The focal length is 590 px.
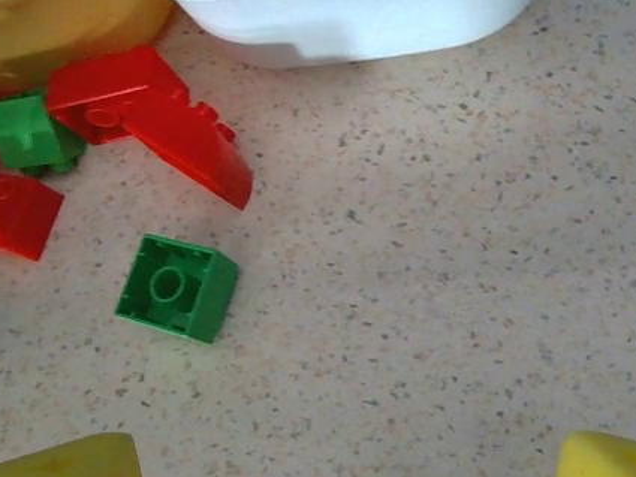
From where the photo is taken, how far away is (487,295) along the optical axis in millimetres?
196

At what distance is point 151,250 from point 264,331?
50 mm

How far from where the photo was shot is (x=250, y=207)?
0.233 m

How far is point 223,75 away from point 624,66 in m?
0.161

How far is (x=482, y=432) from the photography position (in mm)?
183

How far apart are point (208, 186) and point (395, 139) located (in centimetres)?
7.4

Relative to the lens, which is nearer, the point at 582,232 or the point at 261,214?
the point at 582,232

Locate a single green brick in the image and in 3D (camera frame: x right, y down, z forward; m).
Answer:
(174, 286), at (-0.052, 0.017, 0.215)

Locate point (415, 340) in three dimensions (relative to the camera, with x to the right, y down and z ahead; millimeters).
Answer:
(33, 35, 198)

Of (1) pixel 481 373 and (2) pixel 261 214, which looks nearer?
(1) pixel 481 373

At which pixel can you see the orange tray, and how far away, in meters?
(8, 30), 0.228 meters

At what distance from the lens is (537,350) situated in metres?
0.186

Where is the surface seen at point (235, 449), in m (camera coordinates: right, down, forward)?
(-0.029, 0.074, 0.204)

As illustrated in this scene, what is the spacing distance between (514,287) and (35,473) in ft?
0.514

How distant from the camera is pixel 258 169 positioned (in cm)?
23.8

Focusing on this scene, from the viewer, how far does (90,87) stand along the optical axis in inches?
9.30

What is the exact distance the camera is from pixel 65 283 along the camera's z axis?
0.812 ft

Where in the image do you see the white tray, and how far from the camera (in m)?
[350, 6], 0.193 m

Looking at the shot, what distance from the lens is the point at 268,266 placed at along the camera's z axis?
223mm
